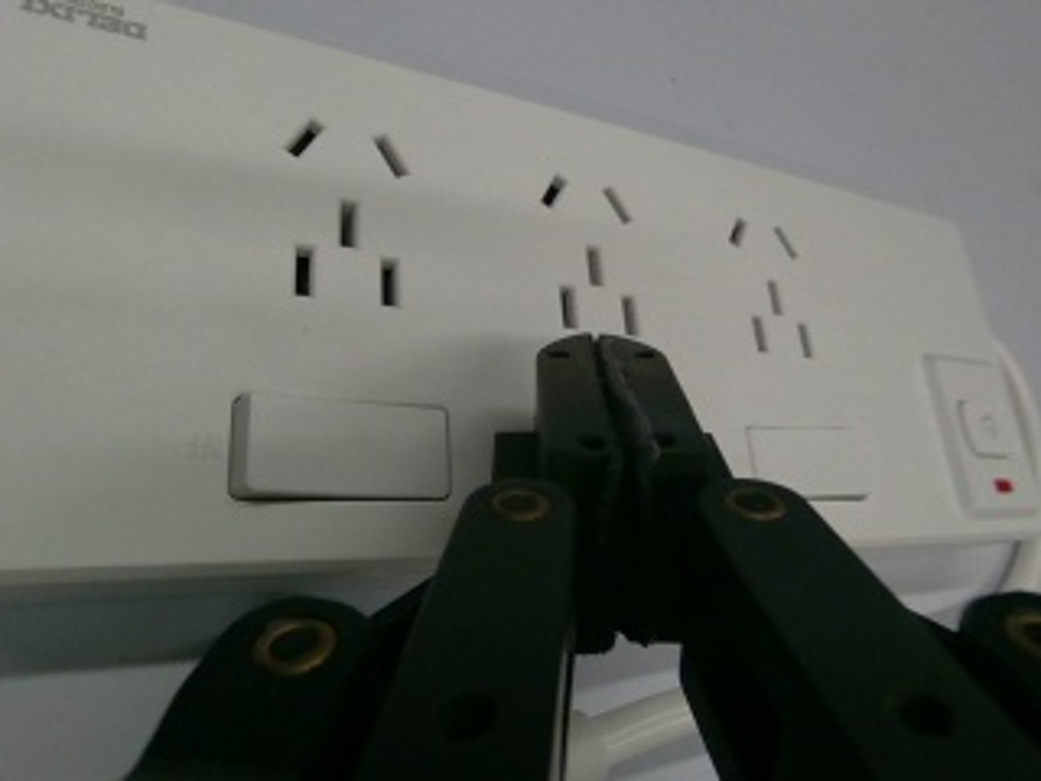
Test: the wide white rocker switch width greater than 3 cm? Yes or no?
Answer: no
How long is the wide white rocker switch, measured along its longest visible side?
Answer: around 2.9 cm
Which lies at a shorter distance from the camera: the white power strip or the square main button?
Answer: the white power strip
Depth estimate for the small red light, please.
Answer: around 16.1 cm
